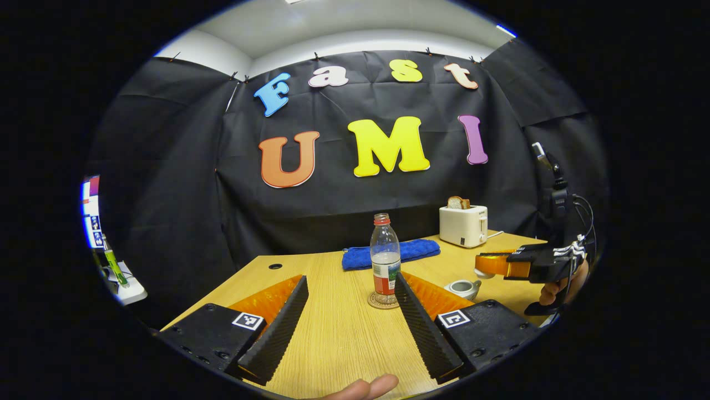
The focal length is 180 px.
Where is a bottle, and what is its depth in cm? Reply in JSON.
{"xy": [383, 242], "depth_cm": 30.7}
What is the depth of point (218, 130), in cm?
66.6
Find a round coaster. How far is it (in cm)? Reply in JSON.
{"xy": [373, 301], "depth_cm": 32.2}
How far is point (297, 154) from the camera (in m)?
0.74
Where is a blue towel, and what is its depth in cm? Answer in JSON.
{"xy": [417, 249], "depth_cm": 55.4}
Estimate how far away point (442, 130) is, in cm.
73.2
